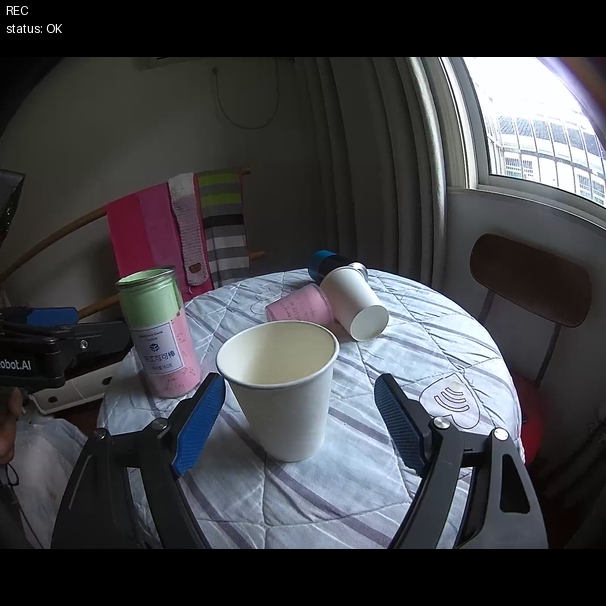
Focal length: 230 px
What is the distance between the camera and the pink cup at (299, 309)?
Around 0.270 m.
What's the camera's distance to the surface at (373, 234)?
It's 1.018 m away.
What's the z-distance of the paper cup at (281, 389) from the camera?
Around 0.102 m.
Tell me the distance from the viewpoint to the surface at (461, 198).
I'd say 0.594 m.
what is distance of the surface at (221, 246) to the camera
Around 1.045 m.
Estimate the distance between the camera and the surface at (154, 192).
Looks like 0.833 m.
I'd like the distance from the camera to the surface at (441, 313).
Approximately 0.303 m.
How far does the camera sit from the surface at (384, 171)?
It's about 0.758 m away.
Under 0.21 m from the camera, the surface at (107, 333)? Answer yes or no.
Yes.
